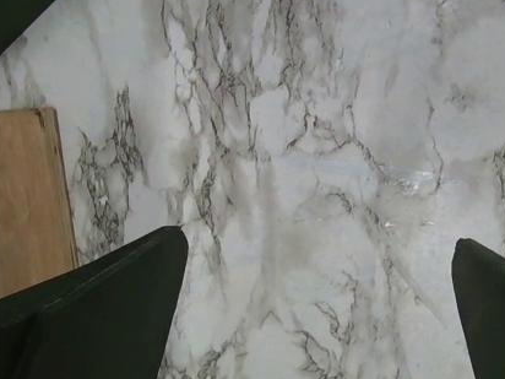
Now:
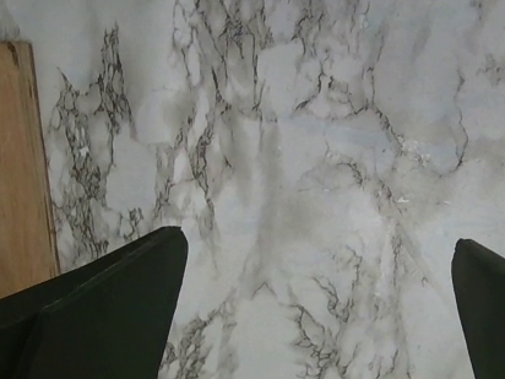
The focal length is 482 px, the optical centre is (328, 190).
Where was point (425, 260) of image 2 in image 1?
[416, 279]
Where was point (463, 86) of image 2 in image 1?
[434, 114]
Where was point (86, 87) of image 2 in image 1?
[103, 143]
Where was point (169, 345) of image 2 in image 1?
[187, 376]
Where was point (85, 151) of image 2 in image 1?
[104, 200]
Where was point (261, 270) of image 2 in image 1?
[266, 299]
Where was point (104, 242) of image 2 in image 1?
hidden
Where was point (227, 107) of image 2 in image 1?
[226, 150]
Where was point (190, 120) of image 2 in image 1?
[194, 165]
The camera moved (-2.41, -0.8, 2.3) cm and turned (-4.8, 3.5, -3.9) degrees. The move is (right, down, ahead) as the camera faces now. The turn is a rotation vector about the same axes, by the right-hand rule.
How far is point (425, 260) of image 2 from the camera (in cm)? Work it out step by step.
Same point in image 1: (416, 279)
Lens distortion: small
Corrected for the turn = (416, 279) rotated by (4.8, -3.5, 3.9) degrees = (380, 242)
Shift in x = 380 − 425 = -45 px
Pixels from centre = 380 − 328 = 52 px
Depth = (focal length × move right − pixels from centre × move ahead) / shift = (482 × (-2.41) − 52 × 2.3) / (-45) = (-1161.62 − 119.6) / (-45) = -1281.22 / (-45) = 28.5 cm
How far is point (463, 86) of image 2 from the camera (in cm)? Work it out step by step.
Same point in image 1: (434, 114)
Lens distortion: small
Corrected for the turn = (434, 114) rotated by (4.8, -3.5, 3.9) degrees = (411, 80)
Shift in x = 411 − 463 = -52 px
Pixels from centre = 411 − 328 = 83 px
Depth = (focal length × move right − pixels from centre × move ahead) / shift = (482 × (-2.41) − 83 × 2.3) / (-52) = (-1161.62 − 190.9) / (-52) = -1352.52 / (-52) = 26.0 cm
